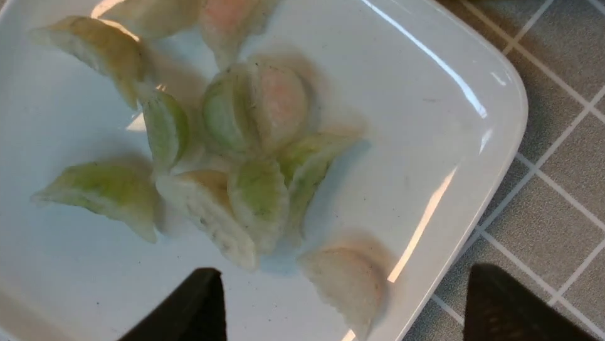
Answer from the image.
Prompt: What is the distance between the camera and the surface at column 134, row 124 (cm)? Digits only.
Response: 29

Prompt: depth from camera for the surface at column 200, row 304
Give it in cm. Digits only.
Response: 10

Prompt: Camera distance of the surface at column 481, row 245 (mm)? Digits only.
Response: 280

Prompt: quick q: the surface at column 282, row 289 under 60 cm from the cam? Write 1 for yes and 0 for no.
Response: 1

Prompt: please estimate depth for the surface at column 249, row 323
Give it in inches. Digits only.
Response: 11

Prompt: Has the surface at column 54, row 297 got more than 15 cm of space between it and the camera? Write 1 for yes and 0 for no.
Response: 1

